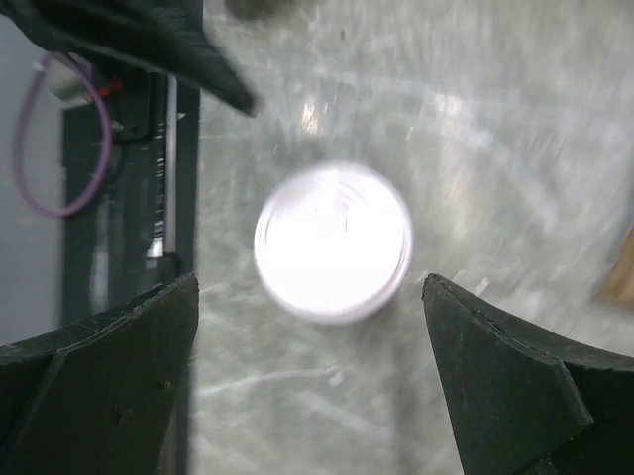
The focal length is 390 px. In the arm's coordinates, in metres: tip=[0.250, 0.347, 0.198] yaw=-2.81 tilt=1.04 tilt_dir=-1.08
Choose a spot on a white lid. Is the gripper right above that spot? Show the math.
White lid: pixel (333, 241)
Spot straight below the gripper: (344, 286)
Gap right in the picture ≈ -0.006 m
Gap up in the picture ≈ 0.024 m
Picture right, in the arm's axes = (cos(yaw), sin(yaw)) = (cos(-2.81), sin(-2.81)) = (-0.946, -0.326)
Picture up, in the arm's axes = (-sin(yaw), cos(yaw)) = (0.326, -0.946)
Move = gap right × picture right + gap up × picture up = -0.006 × (-0.946, -0.326) + 0.024 × (0.326, -0.946) = (0.014, -0.021) m
Goal = tip + move = (0.250, 0.347) + (0.014, -0.021) = (0.264, 0.326) m
Distance to move = √(0.014² + (-0.021)²) = 0.025 m
Lined up (within 0.02 m)? 0.025 ≥ 0.02, so no
